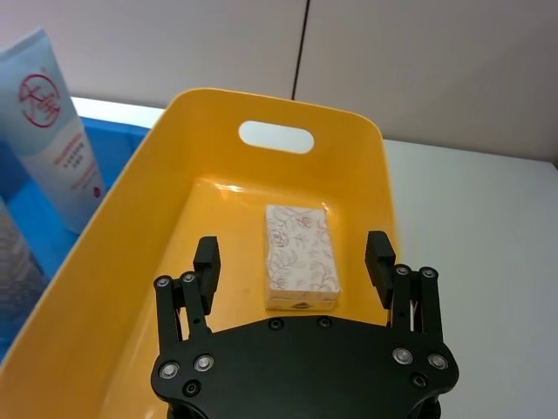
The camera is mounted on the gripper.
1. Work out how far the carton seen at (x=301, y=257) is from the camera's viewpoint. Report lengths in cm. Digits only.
32.6
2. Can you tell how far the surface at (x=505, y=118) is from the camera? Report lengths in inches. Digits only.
20.3
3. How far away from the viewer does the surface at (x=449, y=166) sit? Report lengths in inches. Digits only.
20.7
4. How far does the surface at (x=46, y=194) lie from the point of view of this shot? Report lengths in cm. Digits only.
29.0
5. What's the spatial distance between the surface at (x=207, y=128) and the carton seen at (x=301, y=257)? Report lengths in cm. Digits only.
16.9
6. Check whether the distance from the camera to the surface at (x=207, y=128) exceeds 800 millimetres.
no
